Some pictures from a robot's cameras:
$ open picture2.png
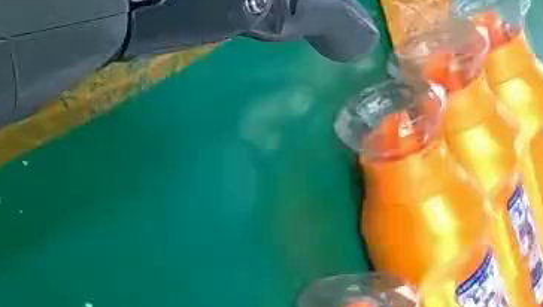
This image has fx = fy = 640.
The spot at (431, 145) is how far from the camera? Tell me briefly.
0.372 meters, roughly.
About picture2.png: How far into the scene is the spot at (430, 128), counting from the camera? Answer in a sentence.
Its depth is about 0.368 meters.
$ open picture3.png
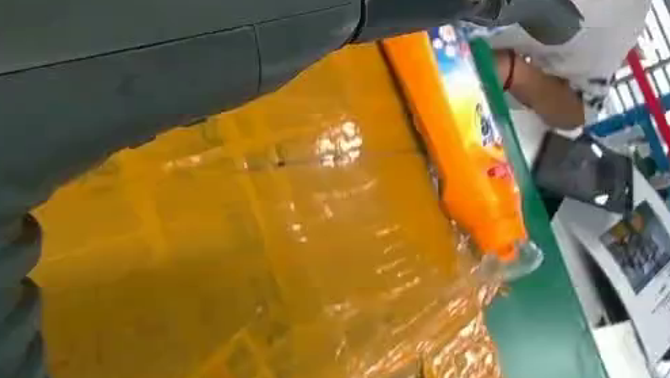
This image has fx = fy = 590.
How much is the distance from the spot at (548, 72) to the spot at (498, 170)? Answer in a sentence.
The distance is about 0.476 meters.
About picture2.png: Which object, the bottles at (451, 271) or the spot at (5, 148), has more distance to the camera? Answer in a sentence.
The bottles at (451, 271) are deeper.
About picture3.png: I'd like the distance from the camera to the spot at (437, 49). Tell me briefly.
0.519 meters from the camera.
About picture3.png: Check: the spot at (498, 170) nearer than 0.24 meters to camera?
no
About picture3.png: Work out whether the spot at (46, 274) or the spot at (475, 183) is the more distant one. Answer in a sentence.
The spot at (475, 183) lies farther out.
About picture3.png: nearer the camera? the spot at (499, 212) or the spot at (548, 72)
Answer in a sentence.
Pretty sure it's the spot at (499, 212).
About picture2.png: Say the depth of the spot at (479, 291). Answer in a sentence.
The spot at (479, 291) sits about 0.398 meters away.
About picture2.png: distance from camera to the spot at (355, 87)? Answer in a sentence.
The spot at (355, 87) sits about 0.424 meters away.
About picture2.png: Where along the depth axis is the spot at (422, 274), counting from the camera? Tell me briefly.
About 0.380 meters from the camera.
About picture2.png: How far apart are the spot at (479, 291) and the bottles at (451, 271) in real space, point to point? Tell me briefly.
Around 0.031 meters, point to point.
